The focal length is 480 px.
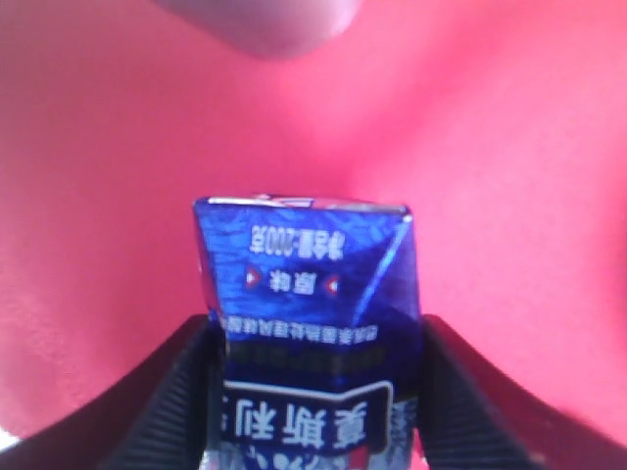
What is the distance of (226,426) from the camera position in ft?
0.31

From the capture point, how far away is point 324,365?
91 millimetres

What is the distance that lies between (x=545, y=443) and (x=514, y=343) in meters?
0.08

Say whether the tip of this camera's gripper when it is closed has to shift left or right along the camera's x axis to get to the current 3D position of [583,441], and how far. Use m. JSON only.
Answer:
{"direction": "right", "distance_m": 0.038}

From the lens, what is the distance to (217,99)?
0.16 meters

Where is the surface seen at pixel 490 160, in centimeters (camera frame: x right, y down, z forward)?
(5.3, -1.7, 14.4)

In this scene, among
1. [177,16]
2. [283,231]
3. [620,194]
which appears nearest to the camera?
[283,231]

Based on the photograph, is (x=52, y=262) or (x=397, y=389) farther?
(x=52, y=262)

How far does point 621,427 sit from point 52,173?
20.1cm

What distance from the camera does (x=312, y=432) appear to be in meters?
0.09

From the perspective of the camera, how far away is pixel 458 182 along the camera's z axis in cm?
14.6

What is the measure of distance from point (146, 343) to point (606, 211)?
15.2 centimetres

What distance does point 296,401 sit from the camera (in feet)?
0.30

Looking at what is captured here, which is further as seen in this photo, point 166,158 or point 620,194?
point 166,158

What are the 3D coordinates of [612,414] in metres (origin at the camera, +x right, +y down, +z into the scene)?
(0.087, 0.058, 0.141)

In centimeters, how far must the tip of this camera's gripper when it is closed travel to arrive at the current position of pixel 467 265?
5.7

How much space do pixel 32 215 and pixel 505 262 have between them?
0.533 feet

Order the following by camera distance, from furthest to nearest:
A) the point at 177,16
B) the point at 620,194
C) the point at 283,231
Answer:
1. the point at 177,16
2. the point at 620,194
3. the point at 283,231

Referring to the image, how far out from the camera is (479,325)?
0.15 metres

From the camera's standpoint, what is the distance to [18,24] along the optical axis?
17.4 centimetres

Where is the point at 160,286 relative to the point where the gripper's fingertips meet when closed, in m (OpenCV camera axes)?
(-0.052, -0.007, 0.048)

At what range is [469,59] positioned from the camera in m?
0.14

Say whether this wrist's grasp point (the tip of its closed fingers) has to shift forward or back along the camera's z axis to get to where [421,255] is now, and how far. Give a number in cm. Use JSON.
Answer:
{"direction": "forward", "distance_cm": 2.9}

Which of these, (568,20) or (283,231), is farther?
(568,20)

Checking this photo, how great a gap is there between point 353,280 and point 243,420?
0.03 metres

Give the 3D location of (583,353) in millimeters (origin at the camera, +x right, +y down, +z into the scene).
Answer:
(79, 40, 142)

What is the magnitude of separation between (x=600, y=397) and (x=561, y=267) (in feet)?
0.13
